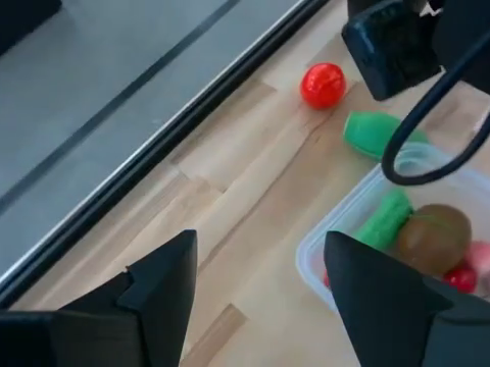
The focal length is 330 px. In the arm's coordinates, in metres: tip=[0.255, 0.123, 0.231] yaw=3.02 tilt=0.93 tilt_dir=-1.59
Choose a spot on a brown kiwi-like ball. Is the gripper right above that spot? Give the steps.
Brown kiwi-like ball: at (434, 240)
Going straight down, the gripper lands at: (276, 344)
Offset right in the image: about 0.137 m
Offset up in the image: about 0.069 m
Image right, in the arm's axes = (cos(yaw), sin(yaw)) = (cos(3.02), sin(3.02)) = (-0.993, 0.121)
Image up, in the arm's axes = (-sin(yaw), cos(yaw)) = (-0.121, -0.993)
Move = offset right * image right + offset up * image up = 0.137 * (-0.993, 0.121) + 0.069 * (-0.121, -0.993) = (-0.144, -0.052) m
Target = tip + move = (0.255, 0.123) + (-0.144, -0.052) = (0.111, 0.071) m
Length of the move = sqrt((-0.144)^2 + (-0.052)^2) = 0.153 m
Lined up (within 0.02 m)? 0.153 >= 0.02, so no
